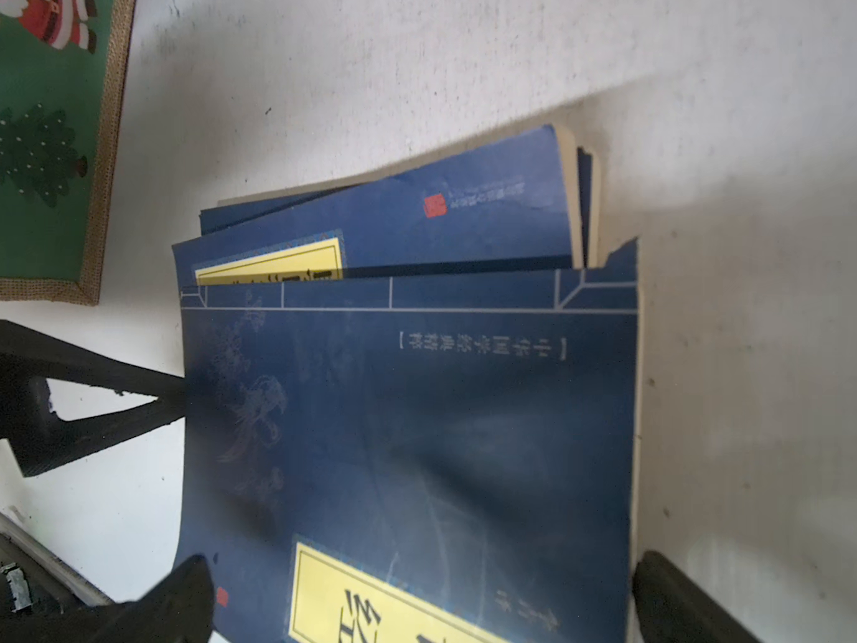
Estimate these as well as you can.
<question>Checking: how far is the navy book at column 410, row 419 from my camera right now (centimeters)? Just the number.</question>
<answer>11.9</answer>
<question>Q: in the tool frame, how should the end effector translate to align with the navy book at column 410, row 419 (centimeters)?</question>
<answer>left: 0.2 / up: 1.7</answer>
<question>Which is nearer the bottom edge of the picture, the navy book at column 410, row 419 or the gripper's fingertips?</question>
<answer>the gripper's fingertips</answer>
